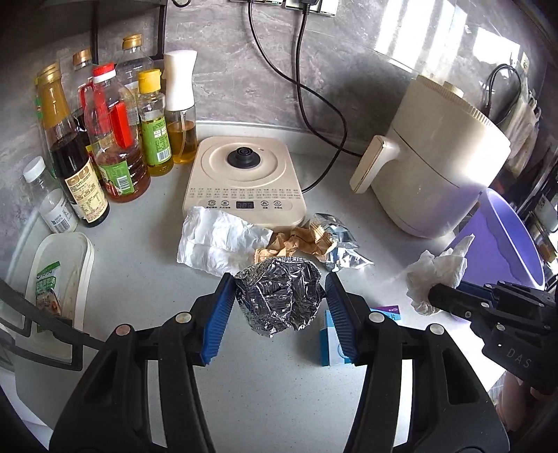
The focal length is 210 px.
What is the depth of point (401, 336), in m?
0.06
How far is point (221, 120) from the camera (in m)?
0.38
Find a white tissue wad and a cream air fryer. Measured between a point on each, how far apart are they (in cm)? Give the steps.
White tissue wad: pixel (219, 243), depth ≈ 23.6 cm
Cream air fryer: pixel (440, 151), depth ≈ 22.6 cm
Gap in the image plane ≈ 31.9 cm
Depth gap = 23.6 - 22.6 = 1.0 cm
Straight-line distance = sqrt(gap in the image plane^2 + depth gap^2) = sqrt(31.9^2 + 1.0^2) = 31.9 cm
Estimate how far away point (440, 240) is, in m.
0.35
